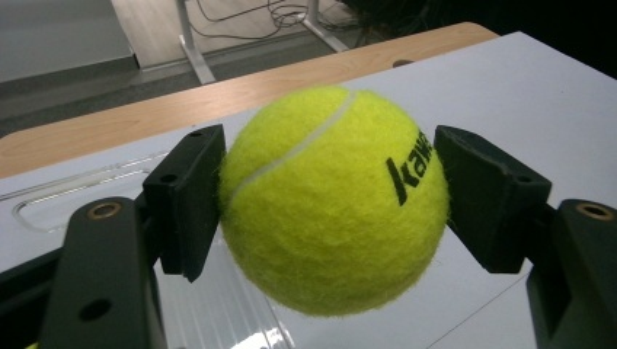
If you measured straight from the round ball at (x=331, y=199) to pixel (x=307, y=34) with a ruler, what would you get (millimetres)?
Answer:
I'd say 2138mm.
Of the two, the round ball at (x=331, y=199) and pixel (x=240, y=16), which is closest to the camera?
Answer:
The round ball at (x=331, y=199) is in front.
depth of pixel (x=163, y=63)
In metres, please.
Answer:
I'd estimate 1.668m.
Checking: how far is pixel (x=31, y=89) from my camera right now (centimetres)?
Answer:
Roughly 143.9cm.
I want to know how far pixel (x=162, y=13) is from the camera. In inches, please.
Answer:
The depth is 80.9in.
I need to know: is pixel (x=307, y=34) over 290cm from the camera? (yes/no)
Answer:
no
